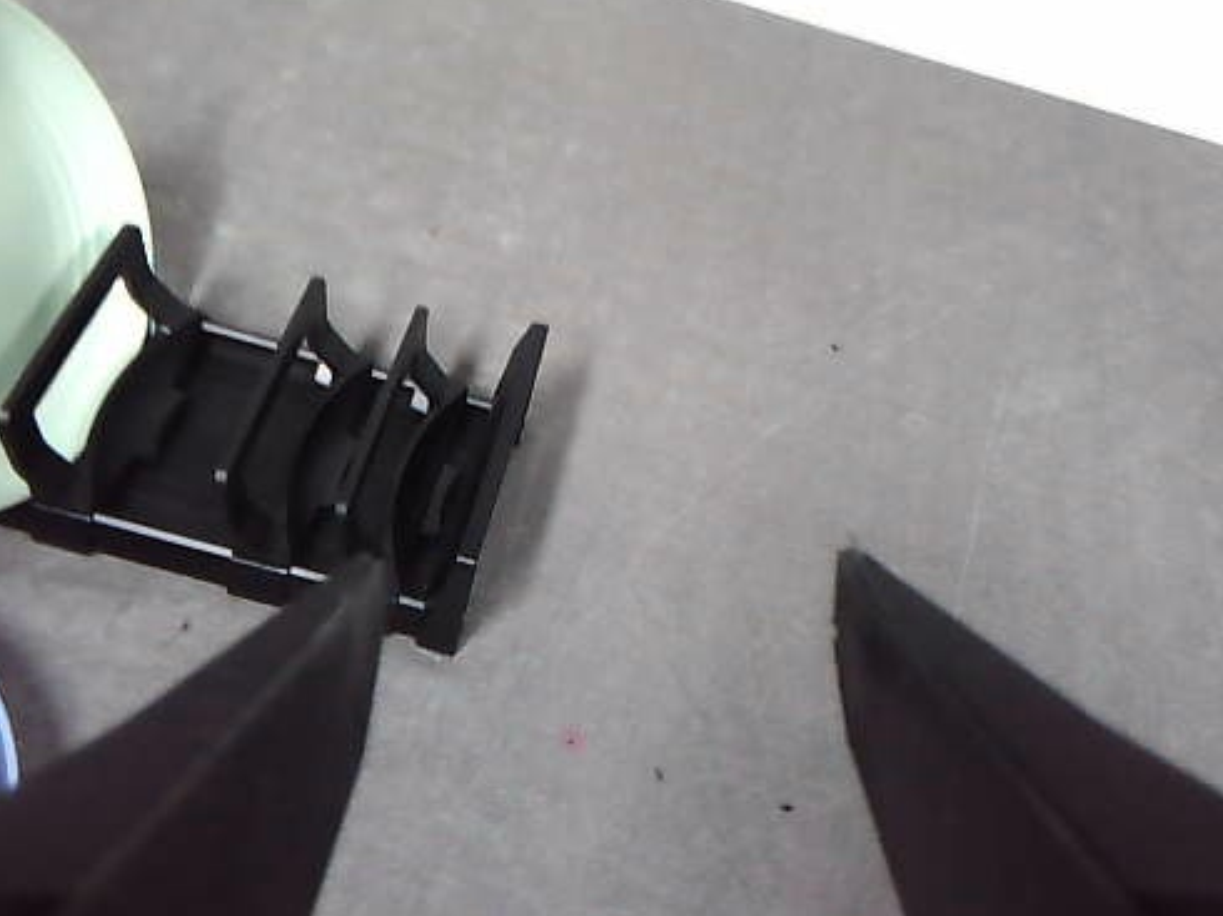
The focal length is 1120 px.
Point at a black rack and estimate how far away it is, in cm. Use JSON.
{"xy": [273, 475], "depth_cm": 46.6}
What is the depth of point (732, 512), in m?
0.528
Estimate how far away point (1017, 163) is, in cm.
74.8
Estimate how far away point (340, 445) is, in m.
0.488
